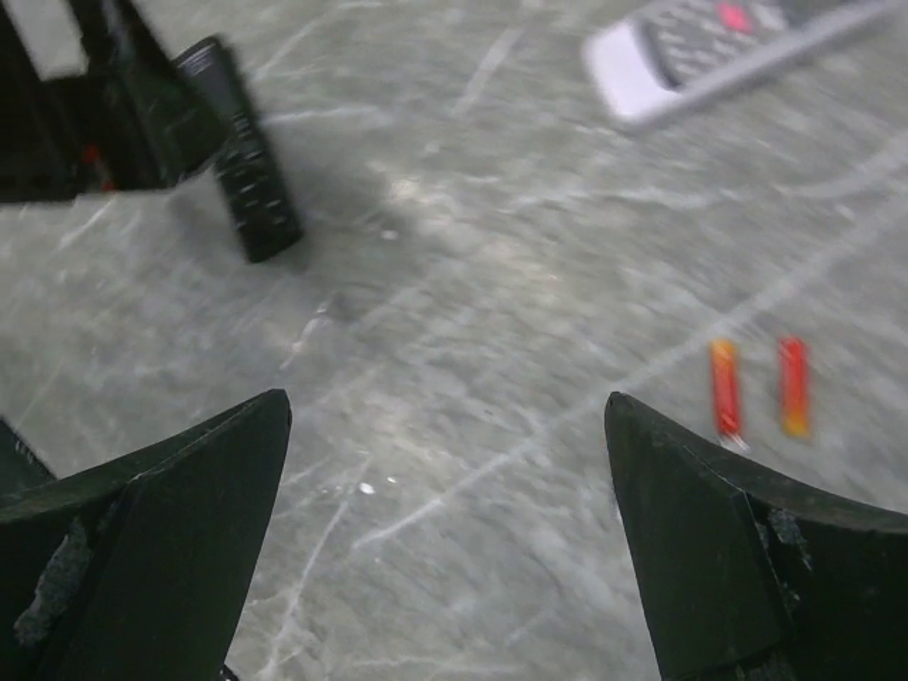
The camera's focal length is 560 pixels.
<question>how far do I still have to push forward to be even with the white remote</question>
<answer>20.1 cm</answer>
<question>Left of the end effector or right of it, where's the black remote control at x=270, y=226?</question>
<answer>left</answer>
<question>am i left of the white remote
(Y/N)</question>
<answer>Y</answer>
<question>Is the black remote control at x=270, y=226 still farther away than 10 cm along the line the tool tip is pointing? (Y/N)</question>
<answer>Y</answer>
